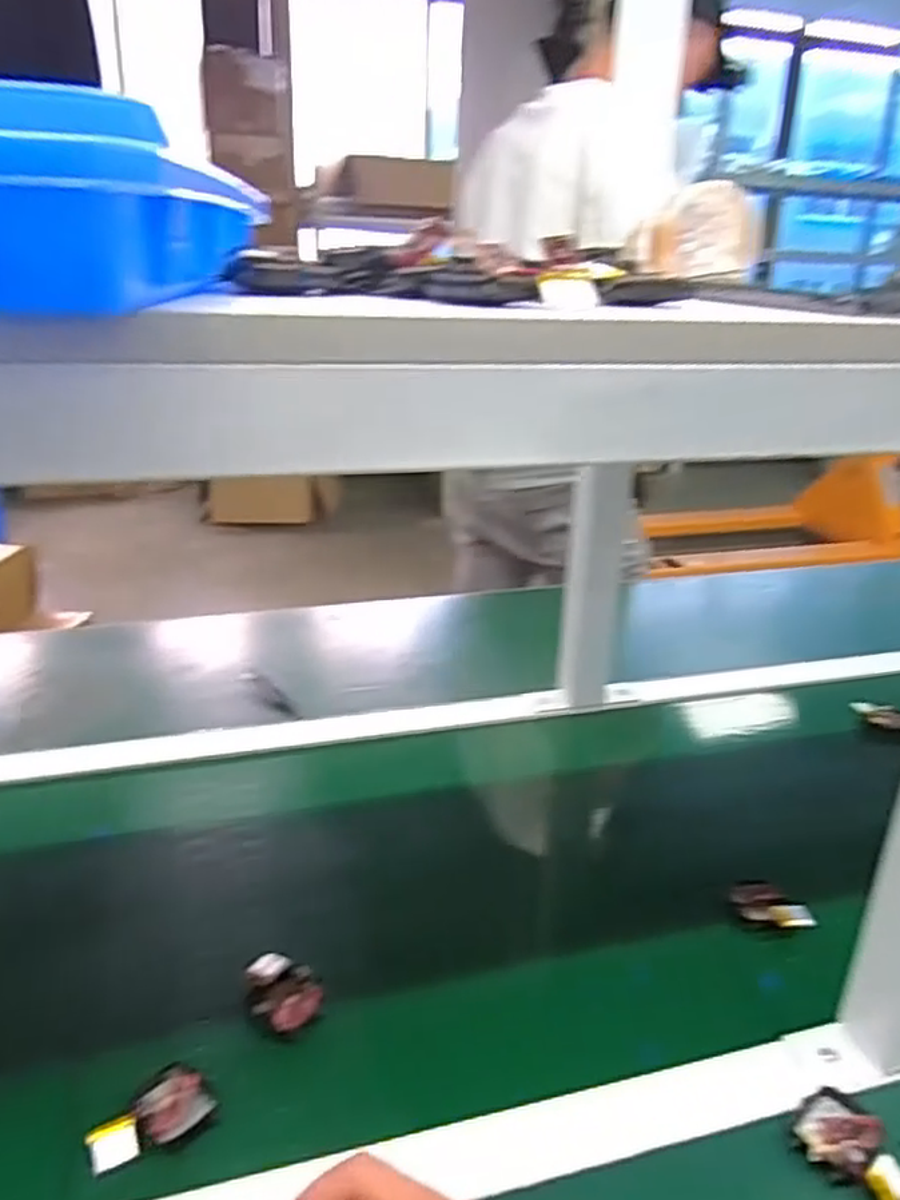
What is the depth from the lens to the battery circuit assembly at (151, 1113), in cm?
45.9
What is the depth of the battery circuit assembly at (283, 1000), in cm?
53.2
